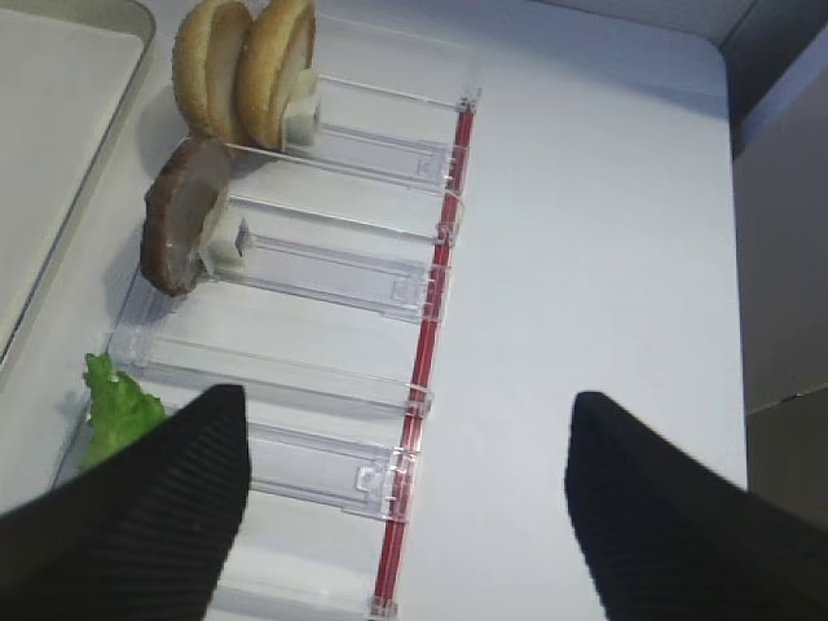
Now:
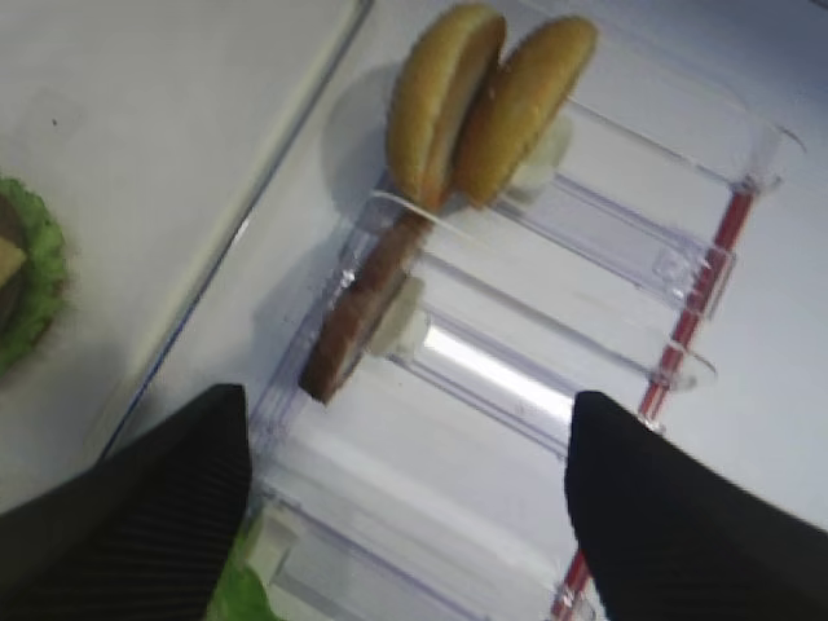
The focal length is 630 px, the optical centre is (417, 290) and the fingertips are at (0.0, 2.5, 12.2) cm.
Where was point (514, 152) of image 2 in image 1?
[269, 76]
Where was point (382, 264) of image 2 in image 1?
[183, 154]
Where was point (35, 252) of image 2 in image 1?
out of view
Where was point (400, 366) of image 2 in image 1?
[238, 284]
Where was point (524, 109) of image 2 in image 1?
[268, 45]
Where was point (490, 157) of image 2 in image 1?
[254, 84]
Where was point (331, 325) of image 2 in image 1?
[152, 199]
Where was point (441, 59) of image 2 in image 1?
[200, 23]
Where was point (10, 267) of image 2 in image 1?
out of view
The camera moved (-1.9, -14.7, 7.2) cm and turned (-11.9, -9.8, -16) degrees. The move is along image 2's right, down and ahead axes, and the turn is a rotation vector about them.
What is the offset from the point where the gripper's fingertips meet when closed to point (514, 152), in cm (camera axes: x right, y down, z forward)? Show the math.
Match in image 1: (269, 76)
Lens distortion: small
Without the rotation = (269, 76) rotated by (11.9, 9.8, 16) degrees = (458, -98)
Disparity in y = -98 − 152 = -250 px
Pixels from centre = -98 − 290 = -388 px
Depth = (focal length × move down − pixels from centre × move ahead) / disparity = (630 × (-14.7) − (-388) × 7.2) / (-250) = (-9261 − (-2793.6)) / (-250) = -6467.4 / (-250) = 25.9 cm
Right of the camera = (x − centre x) × depth / focal length = (514 − 417) × 25.9 / 630 = 4.0 cm
Down from the camera = (y − centre y) × depth / focal length = (152 − 290) × 25.9 / 630 = -5.7 cm
From the fingertips = (right, down, depth) − fingertips = (4.0, -5.7, 25.9) − (0.0, 2.5, 12.2) = (4.0, -8.2, 13.7) cm
Would the fingertips close on that exact spot? no
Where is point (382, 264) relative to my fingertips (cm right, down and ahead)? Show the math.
Match in image 1: (183, 154)
Lens distortion: small
Without the rotation = (183, 154) rotated by (11.9, 9.8, 16) degrees = (351, -29)
Disparity in y = -29 − 264 = -293 px
Pixels from centre = -29 − 290 = -319 px
Depth = (focal length × move down − pixels from centre × move ahead) / disparity = (630 × (-14.7) − (-319) × 7.2) / (-293) = (-9261 − (-2296.8)) / (-293) = -6964.2 / (-293) = 23.8 cm
Right of the camera = (x − centre x) × depth / focal length = (382 − 417) × 23.8 / 630 = -1.3 cm
Down from the camera = (y − centre y) × depth / focal length = (264 − 290) × 23.8 / 630 = -1.0 cm
From the fingertips = (right, down, depth) − fingertips = (-1.3, -1.0, 23.8) − (0.0, 2.5, 12.2) = (-1.3, -3.5, 11.6) cm
Would the fingertips close on that exact spot? no
